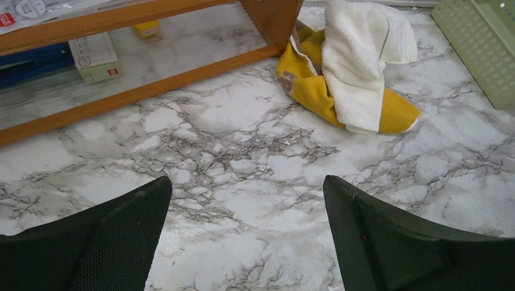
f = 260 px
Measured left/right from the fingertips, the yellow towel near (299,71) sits 0.080 m right.
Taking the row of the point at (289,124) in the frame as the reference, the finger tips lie below it.
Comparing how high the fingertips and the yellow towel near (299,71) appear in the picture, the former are lower.
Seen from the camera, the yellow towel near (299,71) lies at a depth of 0.464 m.
